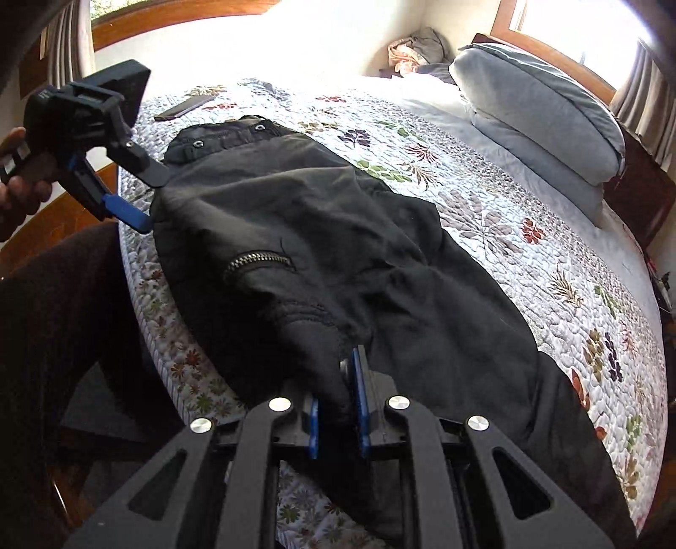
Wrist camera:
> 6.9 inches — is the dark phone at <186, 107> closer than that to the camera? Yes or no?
no
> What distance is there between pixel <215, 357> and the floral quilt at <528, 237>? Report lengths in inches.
19.6
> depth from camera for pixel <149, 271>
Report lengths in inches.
8.3
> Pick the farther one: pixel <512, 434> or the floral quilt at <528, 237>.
floral quilt at <528, 237>
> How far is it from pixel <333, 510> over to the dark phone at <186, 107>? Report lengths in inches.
29.1
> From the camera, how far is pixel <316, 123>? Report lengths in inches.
17.0
